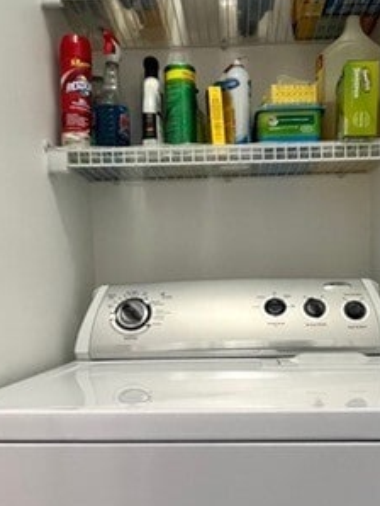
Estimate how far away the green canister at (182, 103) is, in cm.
133.9
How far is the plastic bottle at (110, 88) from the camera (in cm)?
136.0
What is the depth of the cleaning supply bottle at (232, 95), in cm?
134.1
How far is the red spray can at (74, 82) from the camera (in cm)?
127.3
